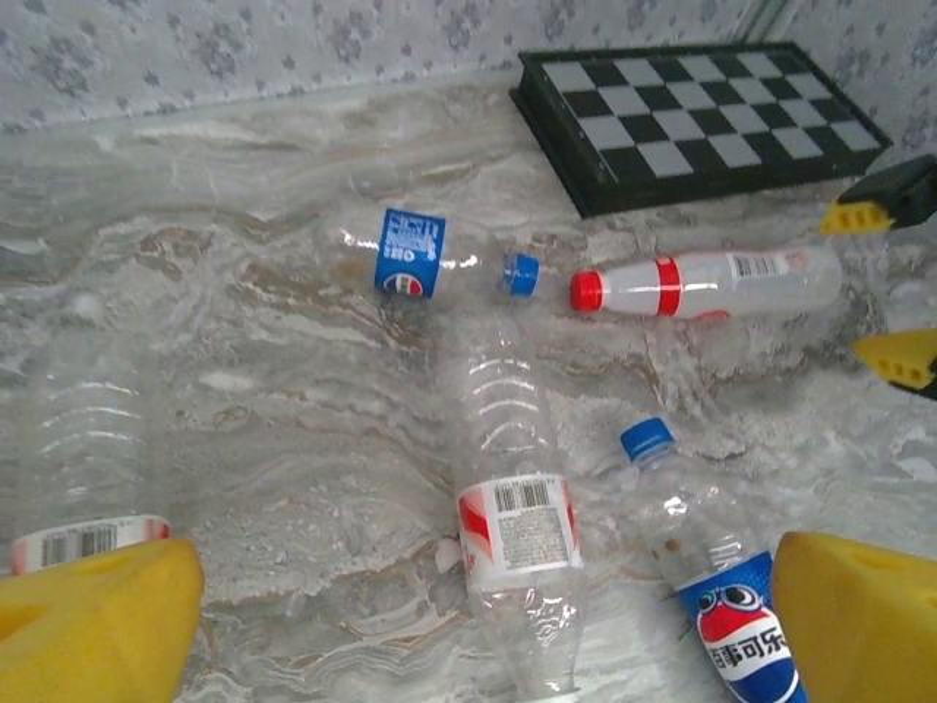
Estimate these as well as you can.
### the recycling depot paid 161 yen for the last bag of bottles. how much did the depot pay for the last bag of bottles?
it paid 161 yen.

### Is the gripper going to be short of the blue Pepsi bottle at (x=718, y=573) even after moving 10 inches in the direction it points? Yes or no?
No

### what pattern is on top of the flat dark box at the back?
black and light grey checks

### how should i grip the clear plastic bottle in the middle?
hold it gently around the body, since thin plastic can crush if you squeeze too hard.

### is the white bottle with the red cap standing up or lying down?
it's lying down on its side.

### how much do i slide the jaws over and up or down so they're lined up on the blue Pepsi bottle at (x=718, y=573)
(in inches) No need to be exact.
Right: 5 inches, down: 7 inches

